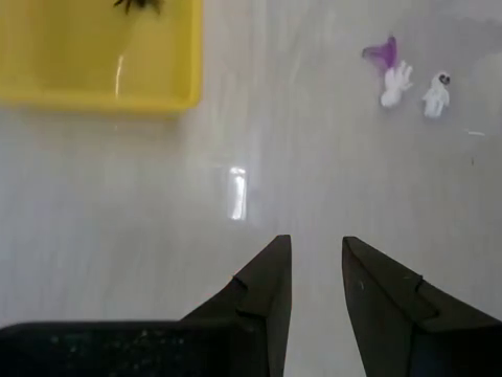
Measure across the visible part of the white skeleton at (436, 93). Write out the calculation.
Real size ≈ 3.3 cm
Endpoints: (435, 118), (437, 74)
Size in pixels = √((437 - 435)² + (118 - 74)²) = 44 px
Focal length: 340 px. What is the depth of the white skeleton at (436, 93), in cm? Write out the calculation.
Distance from the camera = focal length × real size / size in pixels = 340 × 3.3 / 44 = 25.5 cm
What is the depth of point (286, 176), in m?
0.22
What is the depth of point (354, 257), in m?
0.09
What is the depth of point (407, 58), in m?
0.25
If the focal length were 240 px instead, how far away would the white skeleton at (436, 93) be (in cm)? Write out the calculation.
Distance from the camera = focal length × real size / size in pixels = 240 × 3.3 / 44 = 18.0 cm
